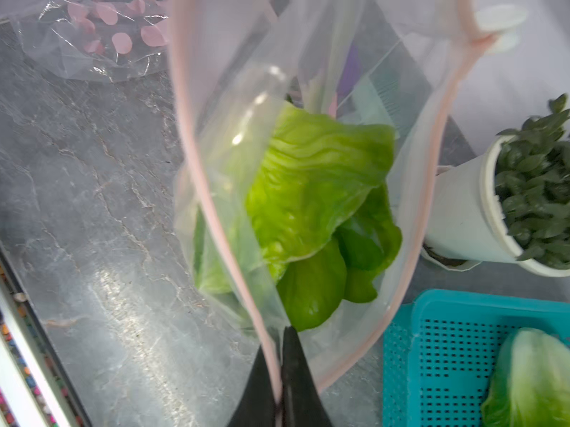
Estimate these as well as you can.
(1) Depth-wise, which is further back, point (547, 199) or point (451, 233)?
Solution: Point (451, 233)
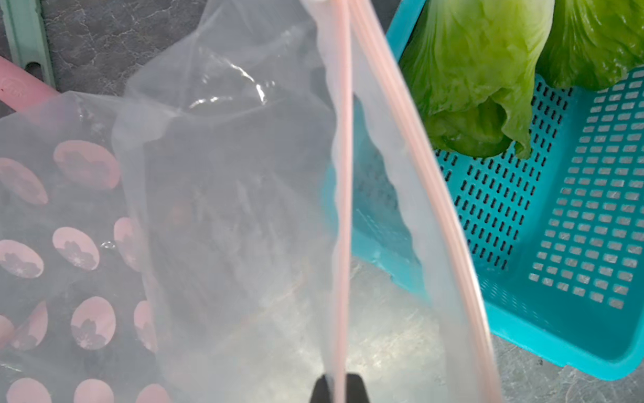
(2) Depth-wise, which is further back, point (108, 367) or point (578, 223)?
Solution: Point (578, 223)
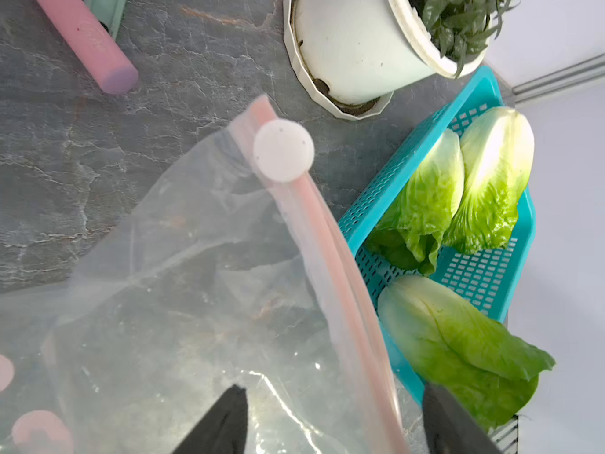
(3) Depth-wise, which is further back, point (42, 238) or point (376, 148)?
Solution: Point (376, 148)
